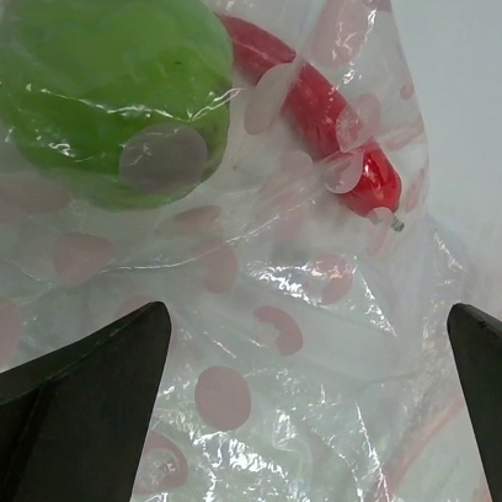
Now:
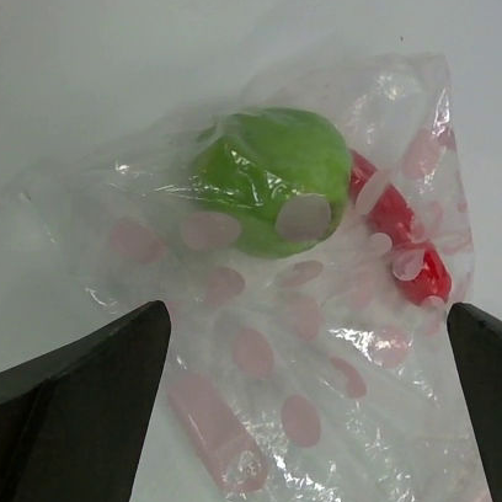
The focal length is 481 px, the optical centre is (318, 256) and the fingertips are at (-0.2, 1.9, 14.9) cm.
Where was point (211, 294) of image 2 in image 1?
[63, 271]
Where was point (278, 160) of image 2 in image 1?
[96, 77]
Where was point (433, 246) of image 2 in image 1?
[375, 144]
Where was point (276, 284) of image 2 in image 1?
[162, 235]
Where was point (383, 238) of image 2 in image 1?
[302, 152]
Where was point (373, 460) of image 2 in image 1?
[320, 420]
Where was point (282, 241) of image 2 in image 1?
[141, 194]
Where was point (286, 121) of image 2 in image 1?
[103, 2]
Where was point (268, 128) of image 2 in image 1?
[72, 20]
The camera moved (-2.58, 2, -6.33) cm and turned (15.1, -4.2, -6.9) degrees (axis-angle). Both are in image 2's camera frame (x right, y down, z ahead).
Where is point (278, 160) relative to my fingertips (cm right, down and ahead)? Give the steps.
Same point in image 1: (96, 77)
Lens distortion: small
Without the rotation = (96, 77) rotated by (-15.1, 4.2, 6.9) degrees = (164, 193)
Shift in x = 164 - 278 = -114 px
Pixels from centre = 164 - 318 = -154 px
Depth = (focal length * move right - pixels from centre * move ahead) / shift = (481 * (-2.58) - (-154) * (-6.33)) / (-114) = (-1240.98 - 974.82) / (-114) = -2215.8 / (-114) = 19.4 cm
Right of the camera = (x - centre x) * depth / focal length = (278 - 318) * 19.4 / 481 = -1.6 cm
Down from the camera = (y - centre y) * depth / focal length = (160 - 256) * 19.4 / 481 = -3.9 cm
Offset = (right, down, depth) - fingertips = (-1.6, -3.9, 19.4) - (-0.2, 1.9, 14.9) = (-1.4, -5.8, 4.5) cm
Between the fingers? no
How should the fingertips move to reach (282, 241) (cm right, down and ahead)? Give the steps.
Same point in image 1: (141, 194)
Lens distortion: small
Without the rotation = (141, 194) rotated by (-15.1, 4.2, 6.9) degrees = (182, 303)
Shift in x = 182 - 282 = -100 px
Pixels from centre = 182 - 318 = -136 px
Depth = (focal length * move right - pixels from centre * move ahead) / shift = (481 * (-2.58) - (-136) * (-6.33)) / (-100) = (-1240.98 - 860.88) / (-100) = -2101.86 / (-100) = 21.0 cm
Right of the camera = (x - centre x) * depth / focal length = (282 - 318) * 21.0 / 481 = -1.6 cm
Down from the camera = (y - centre y) * depth / focal length = (241 - 256) * 21.0 / 481 = -0.7 cm
Offset = (right, down, depth) - fingertips = (-1.6, -0.7, 21.0) - (-0.2, 1.9, 14.9) = (-1.4, -2.6, 6.1) cm
Between the fingers? no
